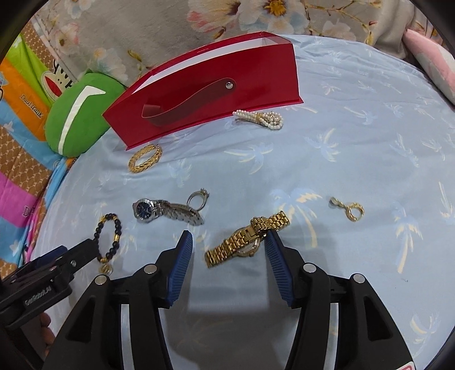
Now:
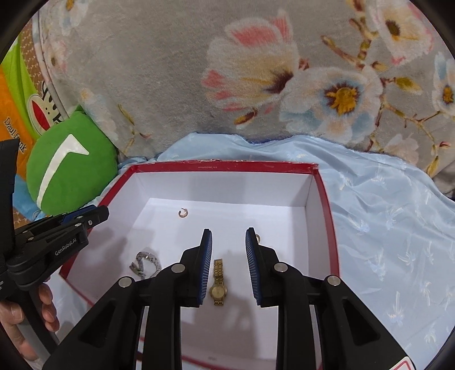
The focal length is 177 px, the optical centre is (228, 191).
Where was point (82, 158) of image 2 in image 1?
[100, 97]
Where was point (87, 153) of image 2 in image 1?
[104, 92]
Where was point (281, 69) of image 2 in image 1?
[233, 1]
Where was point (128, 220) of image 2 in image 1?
hidden
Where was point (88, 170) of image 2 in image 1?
[106, 104]
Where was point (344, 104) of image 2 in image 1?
[277, 10]
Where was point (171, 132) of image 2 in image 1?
[171, 57]
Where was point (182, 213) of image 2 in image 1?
hidden
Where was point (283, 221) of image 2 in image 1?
hidden
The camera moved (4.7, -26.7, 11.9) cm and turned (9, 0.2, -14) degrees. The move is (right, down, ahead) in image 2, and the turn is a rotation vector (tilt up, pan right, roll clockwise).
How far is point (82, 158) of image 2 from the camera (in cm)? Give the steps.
In image 1: (100, 97)
Lens distortion: too large to triangulate
Depth by eye ≈ 36.2 cm
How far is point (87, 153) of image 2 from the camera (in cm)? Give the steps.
In image 1: (104, 92)
Lens distortion: too large to triangulate
Depth by eye ≈ 37.1 cm
